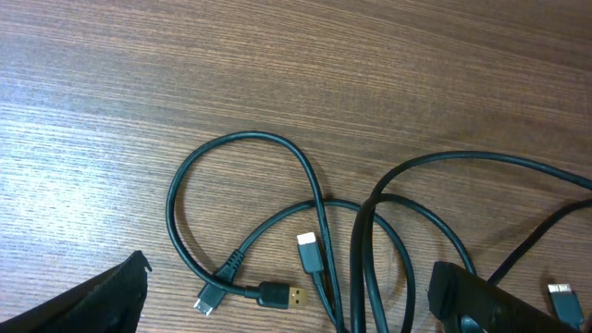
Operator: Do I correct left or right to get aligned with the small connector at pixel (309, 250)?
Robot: right
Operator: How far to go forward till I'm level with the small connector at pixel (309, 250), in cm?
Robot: 9.1 cm
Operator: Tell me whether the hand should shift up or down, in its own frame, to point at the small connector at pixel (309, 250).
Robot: down
